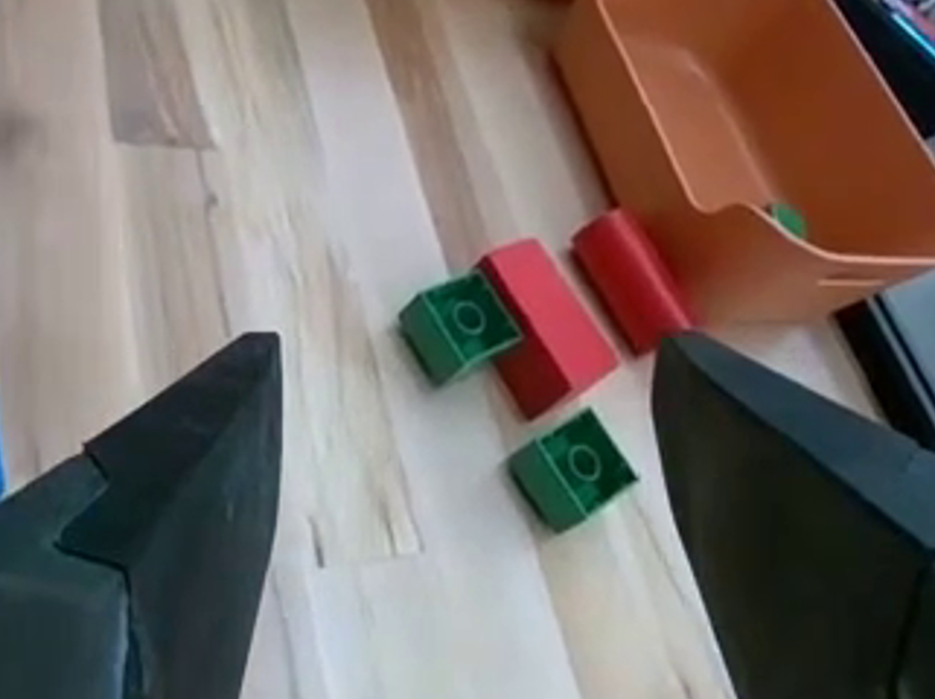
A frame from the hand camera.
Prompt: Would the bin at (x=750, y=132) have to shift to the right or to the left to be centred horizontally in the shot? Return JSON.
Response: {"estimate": "left"}

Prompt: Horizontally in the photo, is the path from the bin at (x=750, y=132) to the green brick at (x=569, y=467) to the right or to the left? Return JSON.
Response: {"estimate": "left"}

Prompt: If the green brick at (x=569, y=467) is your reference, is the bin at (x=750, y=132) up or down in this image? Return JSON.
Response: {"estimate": "up"}

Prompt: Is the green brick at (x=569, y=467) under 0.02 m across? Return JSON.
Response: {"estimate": false}

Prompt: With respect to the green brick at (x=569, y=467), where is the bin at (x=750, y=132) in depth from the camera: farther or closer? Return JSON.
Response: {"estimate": "farther"}

